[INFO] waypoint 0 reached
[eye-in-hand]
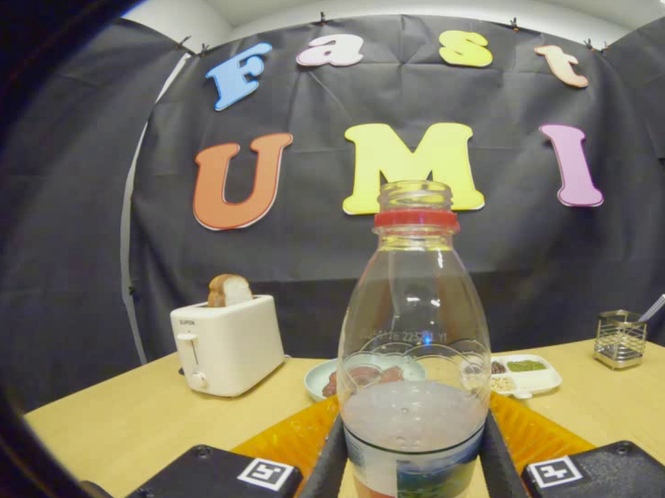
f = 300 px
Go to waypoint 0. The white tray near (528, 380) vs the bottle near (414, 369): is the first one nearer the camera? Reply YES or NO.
NO.

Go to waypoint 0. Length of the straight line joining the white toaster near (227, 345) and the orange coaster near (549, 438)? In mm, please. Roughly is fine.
443 mm.

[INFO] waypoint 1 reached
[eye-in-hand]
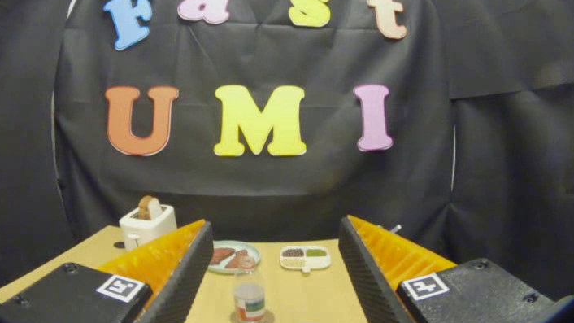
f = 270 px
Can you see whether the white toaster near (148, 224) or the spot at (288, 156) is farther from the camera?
The spot at (288, 156).

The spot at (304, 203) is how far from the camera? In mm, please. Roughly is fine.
1028 mm.

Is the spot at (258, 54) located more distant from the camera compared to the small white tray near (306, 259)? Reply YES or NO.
YES.

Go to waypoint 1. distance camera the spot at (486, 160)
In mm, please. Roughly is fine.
923 mm.

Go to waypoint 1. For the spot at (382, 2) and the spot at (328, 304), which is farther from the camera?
The spot at (382, 2).

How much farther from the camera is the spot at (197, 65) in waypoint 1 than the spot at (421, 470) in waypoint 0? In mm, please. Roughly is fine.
854 mm.

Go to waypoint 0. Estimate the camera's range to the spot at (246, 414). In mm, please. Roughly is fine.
338 mm.

